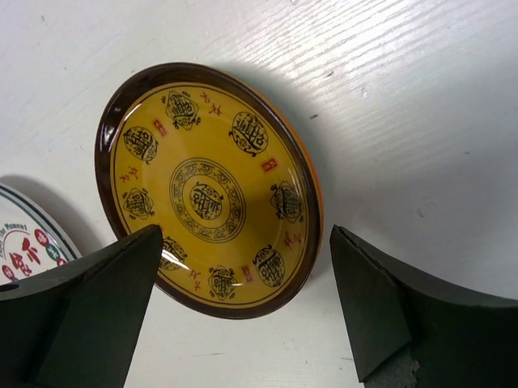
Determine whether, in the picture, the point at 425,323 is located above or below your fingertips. Below
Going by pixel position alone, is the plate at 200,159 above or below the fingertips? Above
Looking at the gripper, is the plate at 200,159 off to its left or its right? Left
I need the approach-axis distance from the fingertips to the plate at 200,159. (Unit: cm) Around 5.1cm
